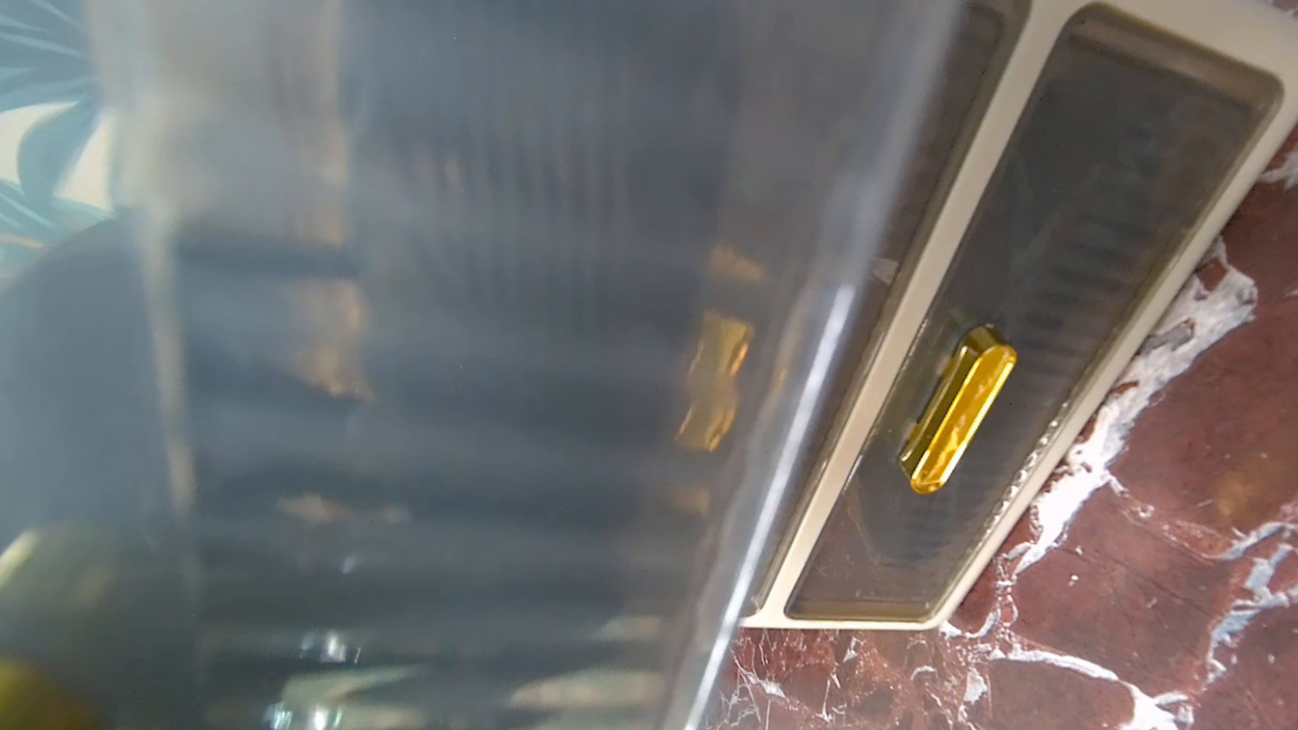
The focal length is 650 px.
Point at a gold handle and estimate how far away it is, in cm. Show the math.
Location: (983, 360)
Edge pixels: (911, 487), (997, 335)
Span in the image = √((997 - 911)² + (487 - 335)²) = 175 px
Physical span ≈ 4.7 cm
Distance = focal length · physical span / span in the image = 650 · 4.7 / 175 = 17.5 cm
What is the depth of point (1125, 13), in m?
0.135
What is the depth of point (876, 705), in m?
0.316
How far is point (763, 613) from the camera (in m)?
0.221
